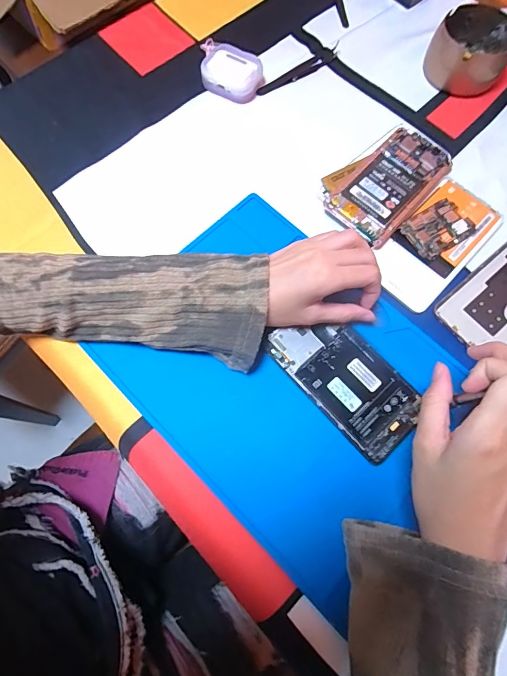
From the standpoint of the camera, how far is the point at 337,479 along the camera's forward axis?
12.39 inches

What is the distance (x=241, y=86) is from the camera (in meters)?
0.42

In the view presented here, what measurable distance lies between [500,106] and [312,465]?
1.526 ft

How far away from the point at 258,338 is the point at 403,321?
14.5 cm

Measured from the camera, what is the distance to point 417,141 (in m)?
0.41

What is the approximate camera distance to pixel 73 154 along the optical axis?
0.41m

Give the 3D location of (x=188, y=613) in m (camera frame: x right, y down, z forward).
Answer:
(-0.079, 0.330, 0.466)

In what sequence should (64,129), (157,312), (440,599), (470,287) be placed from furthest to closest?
(64,129) → (470,287) → (157,312) → (440,599)

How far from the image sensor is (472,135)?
434mm

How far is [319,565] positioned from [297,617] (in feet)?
0.12

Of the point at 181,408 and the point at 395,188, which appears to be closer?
the point at 181,408

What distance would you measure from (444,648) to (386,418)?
0.15m

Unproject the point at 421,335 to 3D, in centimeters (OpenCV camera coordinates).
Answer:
(15.4, -0.3, 35.6)

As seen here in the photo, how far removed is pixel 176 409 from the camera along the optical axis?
326 mm

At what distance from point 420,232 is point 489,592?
29.8 centimetres

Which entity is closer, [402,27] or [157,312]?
[157,312]

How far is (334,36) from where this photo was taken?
1.613ft

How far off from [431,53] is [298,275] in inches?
14.07

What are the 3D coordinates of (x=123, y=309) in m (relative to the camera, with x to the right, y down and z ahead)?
(-0.109, -0.024, 0.319)

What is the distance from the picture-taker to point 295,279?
309 mm

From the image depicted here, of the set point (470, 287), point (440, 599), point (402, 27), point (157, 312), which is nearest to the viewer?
point (440, 599)

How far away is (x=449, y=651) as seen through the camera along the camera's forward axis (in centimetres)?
22.3

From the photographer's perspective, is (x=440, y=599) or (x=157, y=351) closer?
(x=440, y=599)
